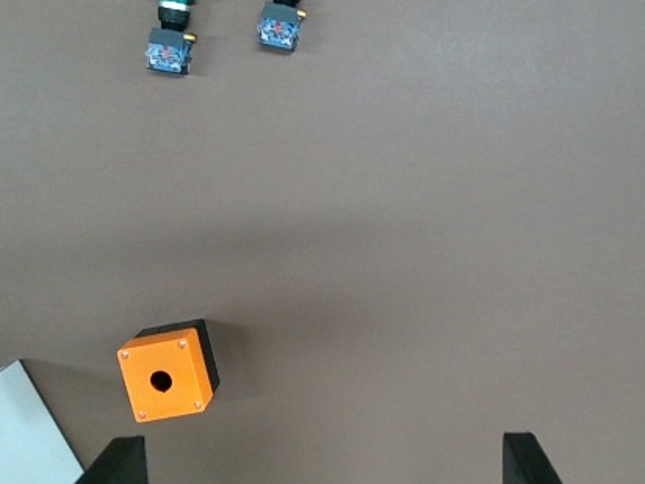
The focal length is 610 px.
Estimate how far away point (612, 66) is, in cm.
60.2
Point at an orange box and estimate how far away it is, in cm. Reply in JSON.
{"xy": [168, 362], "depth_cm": 59.2}
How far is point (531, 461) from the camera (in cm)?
13.1
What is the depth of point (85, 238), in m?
0.64
